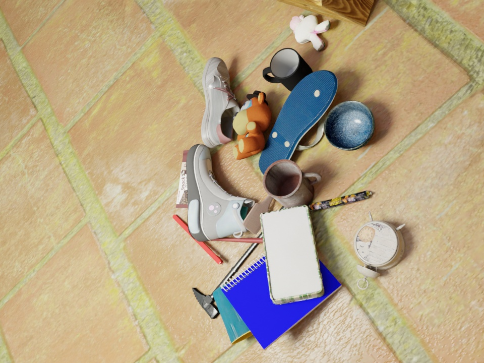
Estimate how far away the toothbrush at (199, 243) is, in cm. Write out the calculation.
Edges: (173, 215), (222, 264)
Actual span parallel to the image plane ≈ 17.4 cm
Span in the image = sqrt((222 - 173)^2 + (264 - 215)^2) = 69 px
Focal length ≈ 460 px
Distance = focal length * actual span / span in the image = 460 * 17.4 / 69 = 116.0 cm
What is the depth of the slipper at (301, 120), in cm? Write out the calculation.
Edges: (315, 71), (263, 173)
Actual span parallel to the image plane ≈ 27.3 cm
Span in the image = sqrt((315 - 263)^2 + (173 - 71)^2) = 114 px
Distance = focal length * actual span / span in the image = 460 * 27.3 / 114 = 110.2 cm
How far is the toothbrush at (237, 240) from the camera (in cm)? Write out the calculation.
Edges: (211, 240), (263, 240)
Actual span parallel to the image plane ≈ 12.5 cm
Span in the image = 263 - 211 = 52 px
Distance = focal length * actual span / span in the image = 460 * 12.5 / 52 = 110.6 cm
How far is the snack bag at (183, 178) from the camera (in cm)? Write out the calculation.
Edges: (183, 151), (183, 208)
Actual span parallel to the image plane ≈ 15.1 cm
Span in the image = 208 - 151 = 57 px
Distance = focal length * actual span / span in the image = 460 * 15.1 / 57 = 121.9 cm
